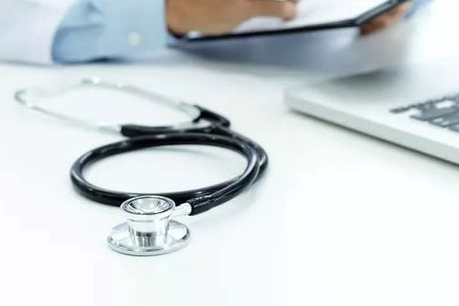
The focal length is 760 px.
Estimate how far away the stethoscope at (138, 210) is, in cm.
41.4
